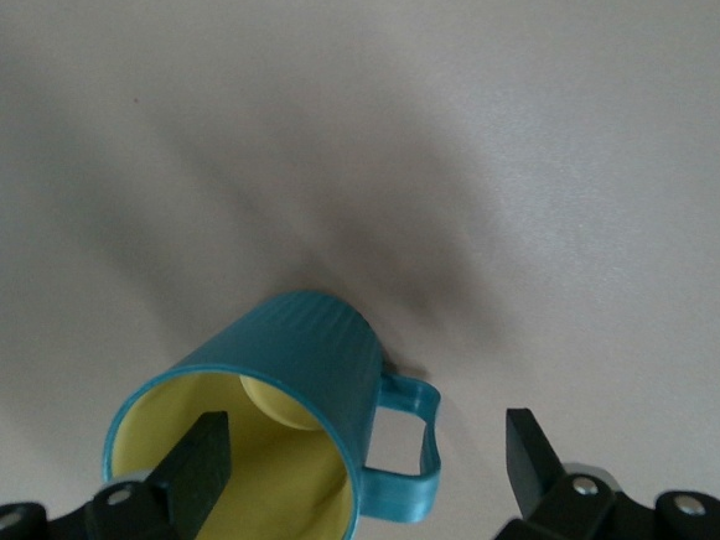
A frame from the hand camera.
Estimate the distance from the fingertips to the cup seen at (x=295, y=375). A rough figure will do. Around 3 cm.
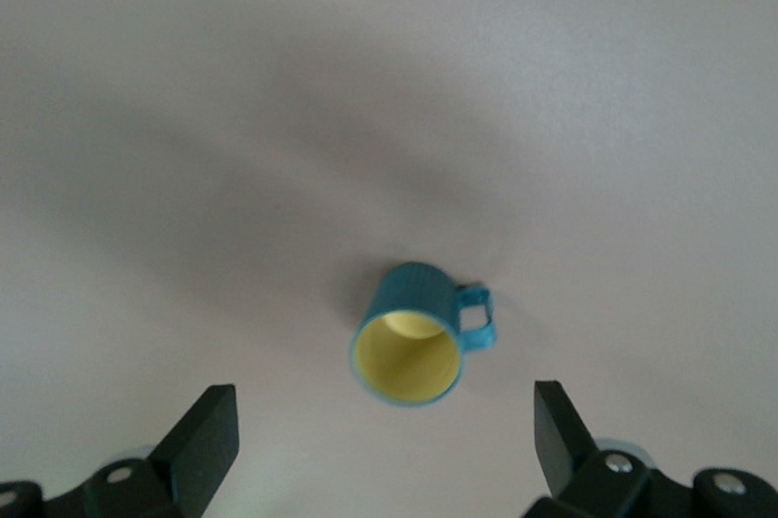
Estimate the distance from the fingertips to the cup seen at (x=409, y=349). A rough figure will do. Around 29 cm.
